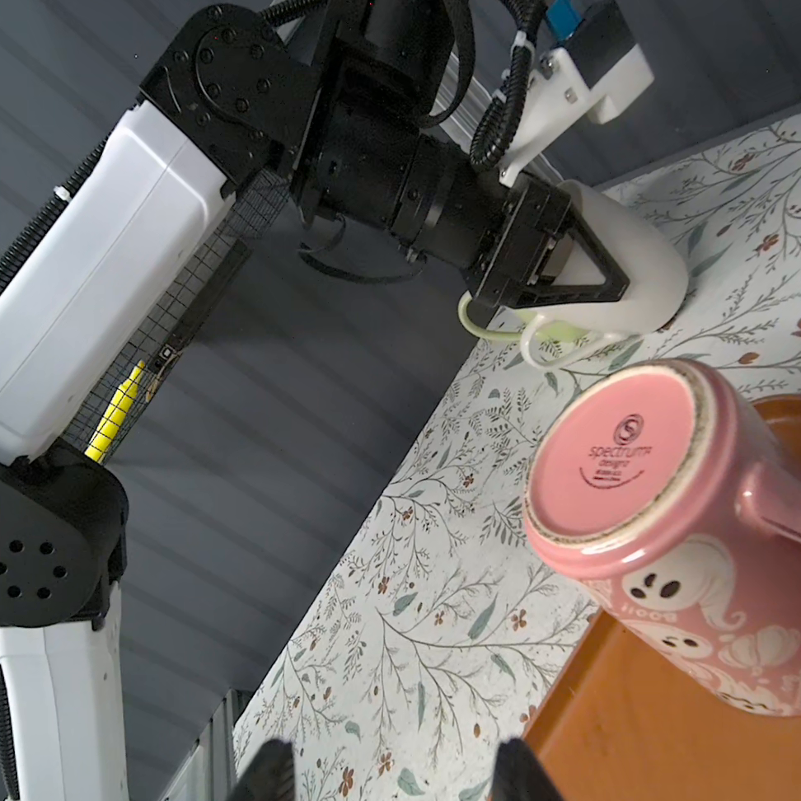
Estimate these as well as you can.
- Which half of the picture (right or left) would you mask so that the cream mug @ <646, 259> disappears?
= right
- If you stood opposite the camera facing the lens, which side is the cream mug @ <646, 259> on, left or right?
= left
